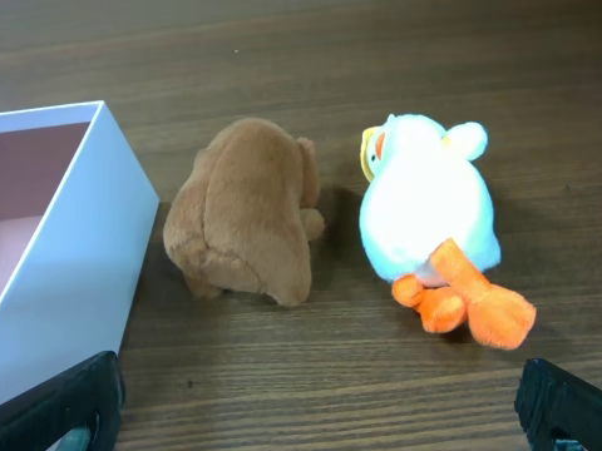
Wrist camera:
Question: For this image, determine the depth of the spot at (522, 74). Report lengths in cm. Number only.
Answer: 38.6

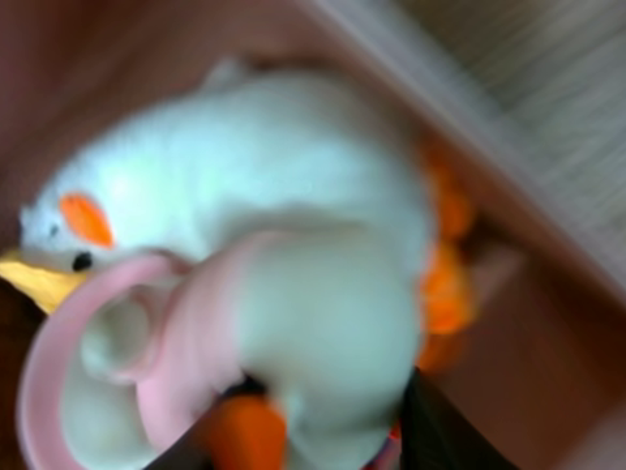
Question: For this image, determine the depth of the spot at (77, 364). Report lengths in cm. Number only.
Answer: 12.8

